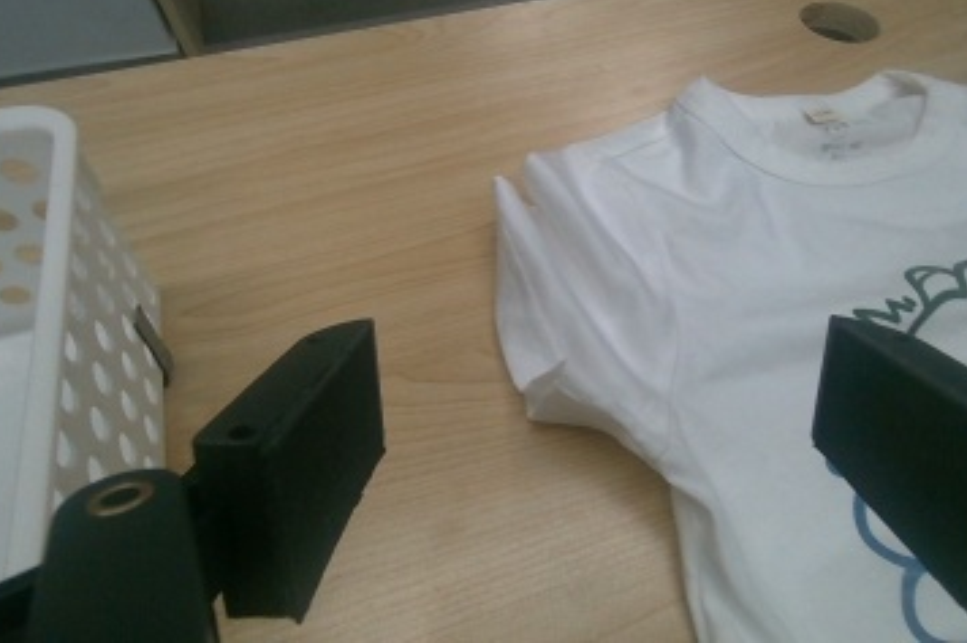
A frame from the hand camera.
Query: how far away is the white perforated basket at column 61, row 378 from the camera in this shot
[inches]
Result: 5.0 in.
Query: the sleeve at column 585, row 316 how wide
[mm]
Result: 67 mm.
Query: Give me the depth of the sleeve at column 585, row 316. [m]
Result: 0.227 m.
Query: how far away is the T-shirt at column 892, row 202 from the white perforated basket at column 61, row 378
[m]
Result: 0.313 m.
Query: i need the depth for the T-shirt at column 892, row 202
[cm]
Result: 27.3 cm.
